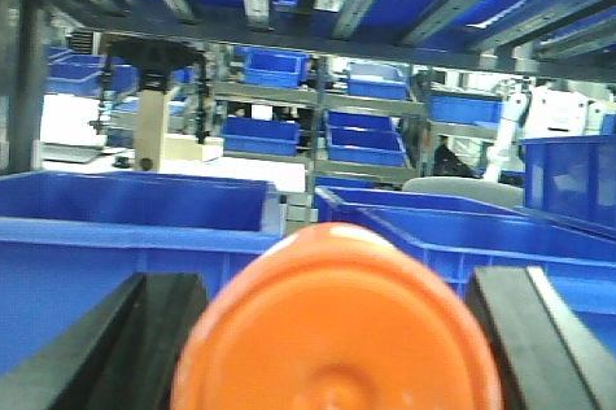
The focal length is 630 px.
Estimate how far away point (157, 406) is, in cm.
9.1
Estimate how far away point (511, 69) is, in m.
1.301
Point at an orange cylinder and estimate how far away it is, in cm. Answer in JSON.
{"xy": [340, 405], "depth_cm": 8.5}
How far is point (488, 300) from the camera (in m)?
0.100
